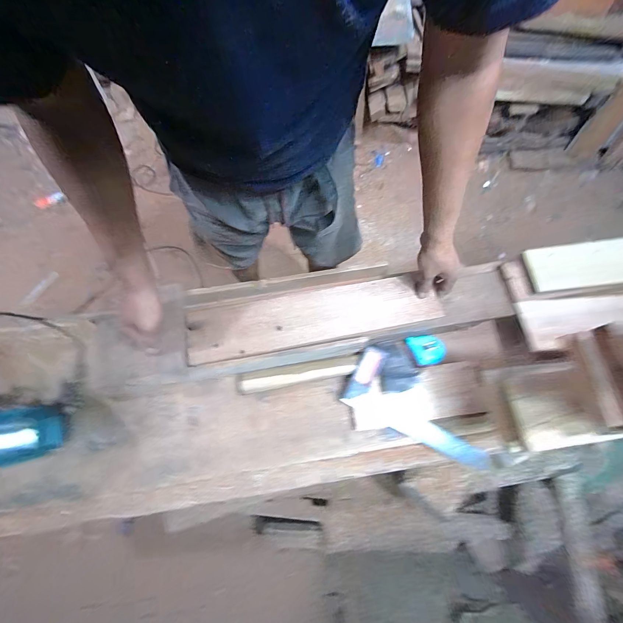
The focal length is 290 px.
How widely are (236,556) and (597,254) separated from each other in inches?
78.39

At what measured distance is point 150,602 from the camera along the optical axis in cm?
130.3

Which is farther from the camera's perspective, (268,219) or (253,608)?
(253,608)

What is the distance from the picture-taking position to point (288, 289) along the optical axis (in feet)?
1.974

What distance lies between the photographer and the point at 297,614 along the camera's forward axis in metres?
1.332

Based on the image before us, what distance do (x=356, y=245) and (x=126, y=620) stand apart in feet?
5.827

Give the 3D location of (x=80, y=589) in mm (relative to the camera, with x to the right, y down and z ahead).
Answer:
(-935, 1124, 1179)

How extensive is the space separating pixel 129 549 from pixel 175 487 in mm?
1262

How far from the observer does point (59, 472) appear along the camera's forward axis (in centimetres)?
55.4

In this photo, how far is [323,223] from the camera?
2.051 ft

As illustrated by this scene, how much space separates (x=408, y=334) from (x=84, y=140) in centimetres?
62.2

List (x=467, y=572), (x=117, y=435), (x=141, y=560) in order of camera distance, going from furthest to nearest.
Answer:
(x=141, y=560) → (x=467, y=572) → (x=117, y=435)

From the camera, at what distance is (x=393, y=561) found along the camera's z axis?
51.89 inches

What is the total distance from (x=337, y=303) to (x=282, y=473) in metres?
0.365

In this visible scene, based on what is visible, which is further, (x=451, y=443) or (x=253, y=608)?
(x=253, y=608)

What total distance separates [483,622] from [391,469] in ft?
3.796

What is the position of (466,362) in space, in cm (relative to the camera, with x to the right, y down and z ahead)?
(33.3, 10.9, 62.6)

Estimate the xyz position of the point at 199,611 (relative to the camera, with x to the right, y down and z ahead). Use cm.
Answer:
(-52.4, 139.8, 135.8)

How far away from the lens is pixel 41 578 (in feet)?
3.660

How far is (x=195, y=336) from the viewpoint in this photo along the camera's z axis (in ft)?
1.846

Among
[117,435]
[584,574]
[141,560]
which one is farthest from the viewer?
[141,560]

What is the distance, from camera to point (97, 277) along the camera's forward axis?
1.402 meters

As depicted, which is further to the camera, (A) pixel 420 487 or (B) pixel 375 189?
(B) pixel 375 189
